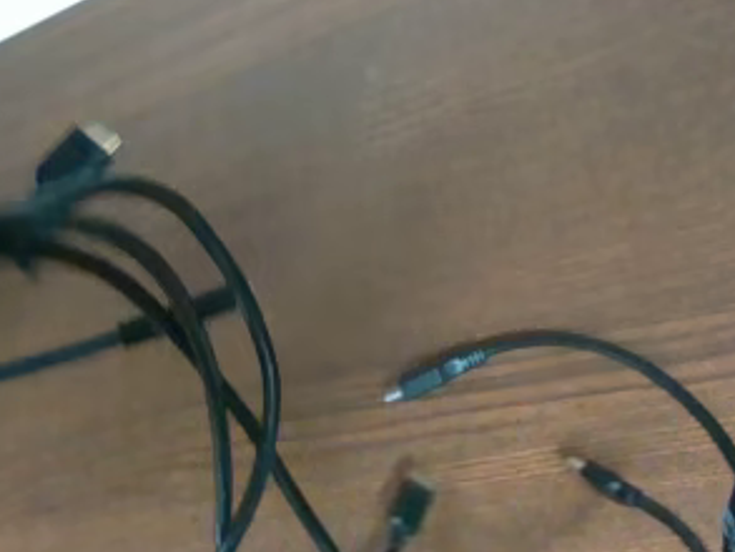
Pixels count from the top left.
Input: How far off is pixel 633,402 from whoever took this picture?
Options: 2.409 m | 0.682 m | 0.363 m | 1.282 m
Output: 0.363 m
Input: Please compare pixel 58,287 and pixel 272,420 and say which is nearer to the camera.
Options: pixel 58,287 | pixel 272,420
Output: pixel 272,420
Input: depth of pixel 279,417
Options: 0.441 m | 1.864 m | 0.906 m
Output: 0.441 m
